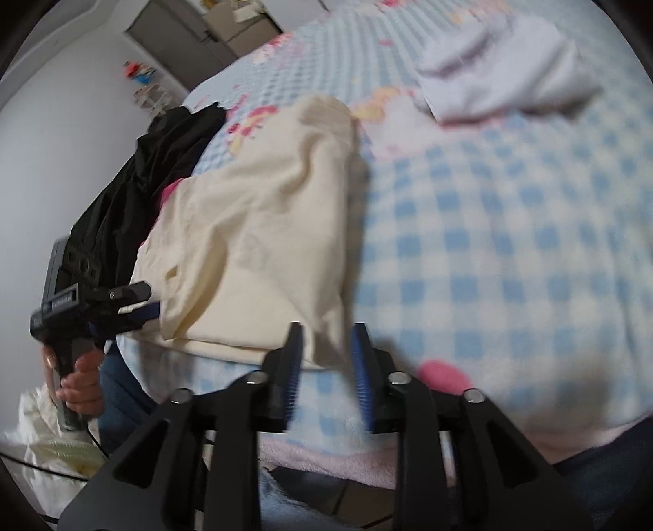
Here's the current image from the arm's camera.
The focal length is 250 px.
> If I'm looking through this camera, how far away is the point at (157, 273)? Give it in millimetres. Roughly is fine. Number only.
291
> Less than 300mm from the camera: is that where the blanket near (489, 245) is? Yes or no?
Yes
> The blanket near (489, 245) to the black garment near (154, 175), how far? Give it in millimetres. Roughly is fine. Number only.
647
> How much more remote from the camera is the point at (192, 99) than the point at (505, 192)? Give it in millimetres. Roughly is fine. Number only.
990
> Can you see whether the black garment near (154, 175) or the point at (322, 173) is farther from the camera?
black garment near (154, 175)
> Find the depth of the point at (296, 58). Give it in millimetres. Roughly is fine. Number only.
445
